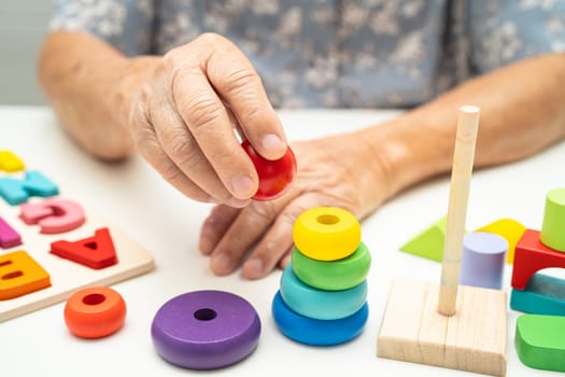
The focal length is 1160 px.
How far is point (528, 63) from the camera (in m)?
1.150
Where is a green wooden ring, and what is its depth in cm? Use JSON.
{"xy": [333, 269], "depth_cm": 76.2}
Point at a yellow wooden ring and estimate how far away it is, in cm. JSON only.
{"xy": [326, 233], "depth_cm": 75.9}
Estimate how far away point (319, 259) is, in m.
0.763
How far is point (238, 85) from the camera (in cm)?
79.6
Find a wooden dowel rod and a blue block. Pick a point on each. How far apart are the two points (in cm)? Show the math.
Wooden dowel rod: at (457, 207), depth ≈ 76.0 cm
Blue block: at (318, 326), depth ≈ 77.5 cm
Gap across the image ≈ 12.1 cm
Depth gap = 77.5 − 76.0 = 1.5 cm
Distance = √(gap across the image² + depth gap²) = √(12.1² + 1.5²) = 12.2 cm
